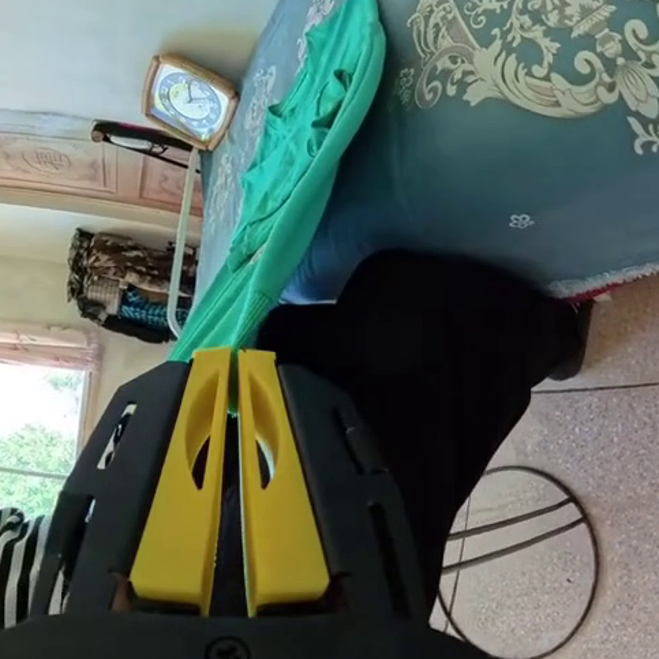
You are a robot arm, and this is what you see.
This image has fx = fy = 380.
What is the Euclidean distance between the spot at (509, 109) and the spot at (334, 581), in cm? 32.0 cm
What's the camera's distance to the spot at (81, 568), in cm? 4.7 cm
What distance separates the spot at (34, 45) from the camera, in cm? 85.1 cm
Straight-line distance, the spot at (313, 553) to the spot at (379, 108), in cm? 45.7 cm
distance from camera to the spot at (379, 108), in cm? 40.7 cm
Which is the far one, the spot at (313, 553) or the spot at (56, 239)? the spot at (56, 239)
Need depth of the spot at (509, 109) from the camera. [cm] 25.7 cm
I'm checking: the spot at (334, 581) further than 10 cm from the camera? True or false? false
